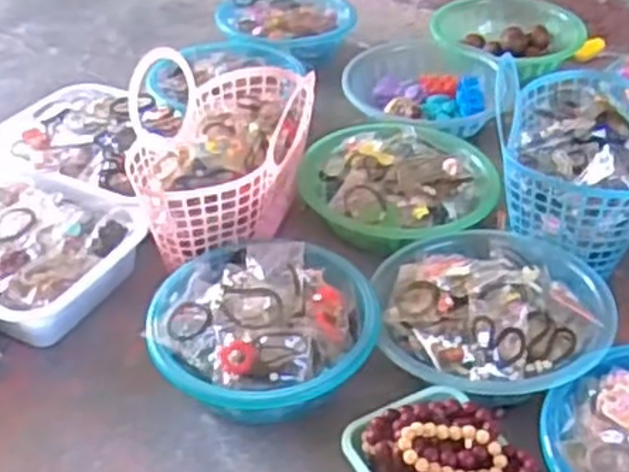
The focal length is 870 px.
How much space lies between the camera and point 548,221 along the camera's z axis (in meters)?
0.928

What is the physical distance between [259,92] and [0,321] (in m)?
0.416

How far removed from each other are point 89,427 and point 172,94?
1.728ft

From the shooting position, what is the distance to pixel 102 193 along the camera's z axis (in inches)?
40.14

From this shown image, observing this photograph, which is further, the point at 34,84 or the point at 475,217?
the point at 34,84

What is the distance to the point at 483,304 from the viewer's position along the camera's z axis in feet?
2.788

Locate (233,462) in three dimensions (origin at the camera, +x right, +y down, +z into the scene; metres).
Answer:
(-0.076, 0.212, 0.810)

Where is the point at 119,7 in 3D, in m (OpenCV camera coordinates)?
(-0.354, -0.414, 1.579)

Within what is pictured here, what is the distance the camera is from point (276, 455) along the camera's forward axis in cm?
81.4

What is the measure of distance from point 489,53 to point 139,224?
0.680 metres

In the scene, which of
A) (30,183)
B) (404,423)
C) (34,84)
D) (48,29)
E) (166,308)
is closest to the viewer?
(404,423)

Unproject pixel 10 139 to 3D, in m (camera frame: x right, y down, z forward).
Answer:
(-0.385, -0.122, 1.098)

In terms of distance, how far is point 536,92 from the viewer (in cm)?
107.0

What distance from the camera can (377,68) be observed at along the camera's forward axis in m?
1.321

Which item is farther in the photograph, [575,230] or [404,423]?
[575,230]

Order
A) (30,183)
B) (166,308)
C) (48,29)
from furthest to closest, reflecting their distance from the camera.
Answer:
(48,29)
(30,183)
(166,308)

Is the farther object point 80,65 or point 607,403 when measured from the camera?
point 80,65

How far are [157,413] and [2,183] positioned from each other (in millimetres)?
360

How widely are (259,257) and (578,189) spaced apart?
336 mm

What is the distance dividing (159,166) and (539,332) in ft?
1.440

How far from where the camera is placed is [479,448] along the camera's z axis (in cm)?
72.4

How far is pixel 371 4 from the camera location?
164.9 cm

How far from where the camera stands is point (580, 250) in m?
0.917
